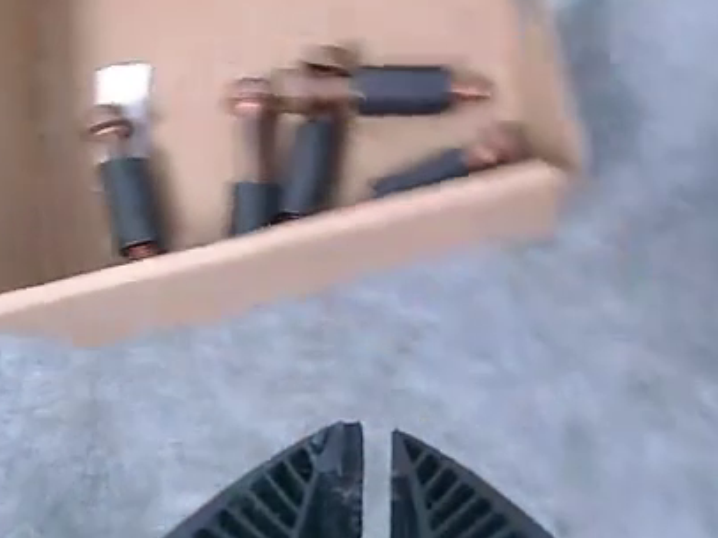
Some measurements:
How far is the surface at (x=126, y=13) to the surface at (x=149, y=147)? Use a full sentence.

As the crow flies, the surface at (x=126, y=13) to the surface at (x=149, y=147) is 6 cm.

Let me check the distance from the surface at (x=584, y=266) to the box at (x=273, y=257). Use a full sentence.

The 3D distance between the surface at (x=584, y=266) and the box at (x=273, y=257) comes to 11 cm.

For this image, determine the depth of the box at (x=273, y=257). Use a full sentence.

The z-distance from the camera to the box at (x=273, y=257) is 24 cm.

